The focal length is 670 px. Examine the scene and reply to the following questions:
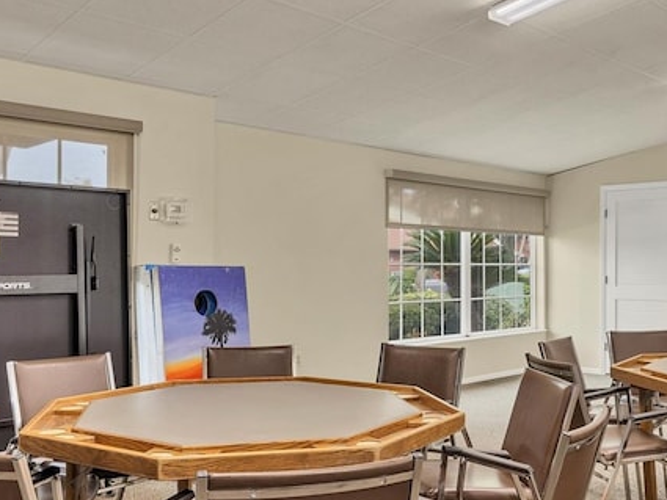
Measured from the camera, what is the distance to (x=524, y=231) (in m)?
7.66

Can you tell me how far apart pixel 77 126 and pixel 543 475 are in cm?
341

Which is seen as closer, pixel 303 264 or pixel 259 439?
pixel 259 439

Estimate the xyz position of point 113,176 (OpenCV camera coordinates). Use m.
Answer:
(-1.41, -0.48, 4.47)

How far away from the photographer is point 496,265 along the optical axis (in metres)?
7.61

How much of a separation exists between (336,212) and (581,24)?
267cm

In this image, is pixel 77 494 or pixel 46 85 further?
pixel 46 85

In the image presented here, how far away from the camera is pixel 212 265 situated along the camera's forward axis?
470cm

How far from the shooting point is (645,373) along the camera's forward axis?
2937mm

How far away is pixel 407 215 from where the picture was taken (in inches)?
254

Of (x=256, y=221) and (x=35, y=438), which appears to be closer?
(x=35, y=438)

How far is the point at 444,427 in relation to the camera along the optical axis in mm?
2087

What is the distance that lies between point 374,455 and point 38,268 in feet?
9.24

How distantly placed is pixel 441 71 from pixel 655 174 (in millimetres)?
3770

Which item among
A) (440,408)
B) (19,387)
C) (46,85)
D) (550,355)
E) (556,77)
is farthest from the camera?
(556,77)

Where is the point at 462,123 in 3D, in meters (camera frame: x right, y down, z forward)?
(1.13, -1.11, 5.74)

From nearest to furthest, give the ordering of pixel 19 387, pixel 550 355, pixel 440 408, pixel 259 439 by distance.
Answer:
pixel 259 439 < pixel 440 408 < pixel 19 387 < pixel 550 355

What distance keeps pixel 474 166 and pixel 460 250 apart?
926 mm

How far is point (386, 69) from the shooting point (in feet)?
14.7

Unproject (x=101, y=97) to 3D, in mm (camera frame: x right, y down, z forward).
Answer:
(-1436, -948, 4309)

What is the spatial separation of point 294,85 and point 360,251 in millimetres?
1930

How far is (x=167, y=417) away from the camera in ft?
7.35

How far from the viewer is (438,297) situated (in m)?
6.95
